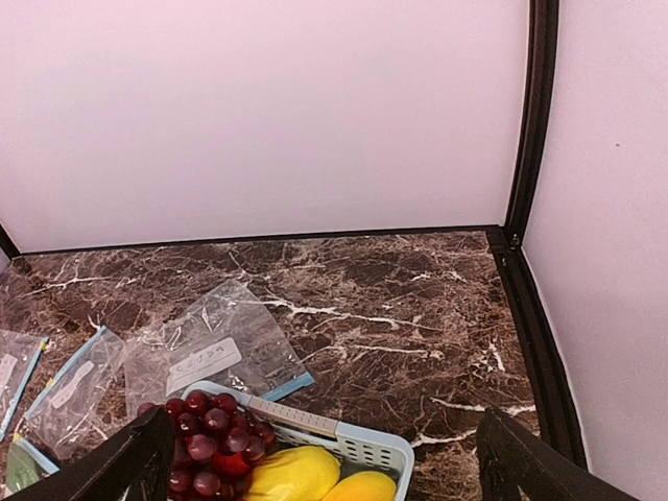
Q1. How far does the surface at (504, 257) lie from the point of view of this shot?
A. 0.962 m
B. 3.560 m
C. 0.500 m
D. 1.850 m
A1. C

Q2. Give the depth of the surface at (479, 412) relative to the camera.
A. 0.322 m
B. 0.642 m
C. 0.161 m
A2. A

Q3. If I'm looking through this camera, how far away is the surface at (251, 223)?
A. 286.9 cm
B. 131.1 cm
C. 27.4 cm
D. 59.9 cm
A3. D

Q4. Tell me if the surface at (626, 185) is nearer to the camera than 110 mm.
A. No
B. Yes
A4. A

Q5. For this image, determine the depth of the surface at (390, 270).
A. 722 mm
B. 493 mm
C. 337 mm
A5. B

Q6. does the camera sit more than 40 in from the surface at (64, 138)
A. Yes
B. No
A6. B

